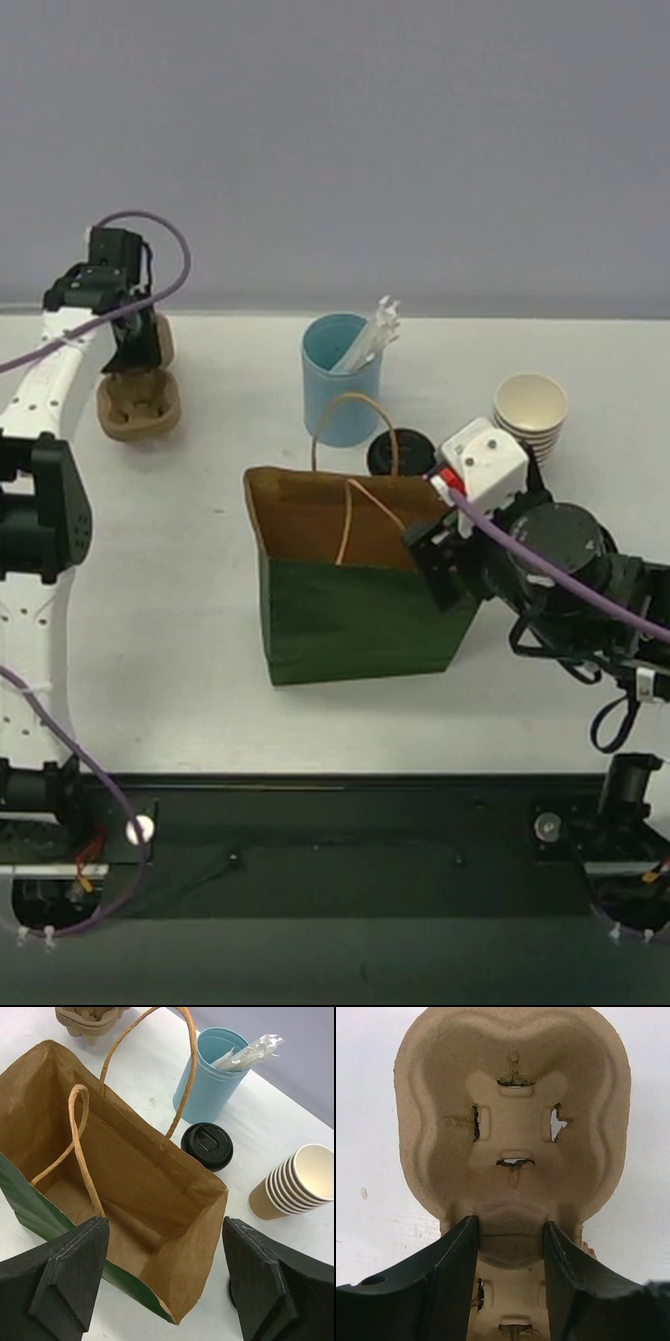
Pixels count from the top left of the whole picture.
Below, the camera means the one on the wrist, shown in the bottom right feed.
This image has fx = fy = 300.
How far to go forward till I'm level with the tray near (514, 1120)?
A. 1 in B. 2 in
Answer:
B. 2 in
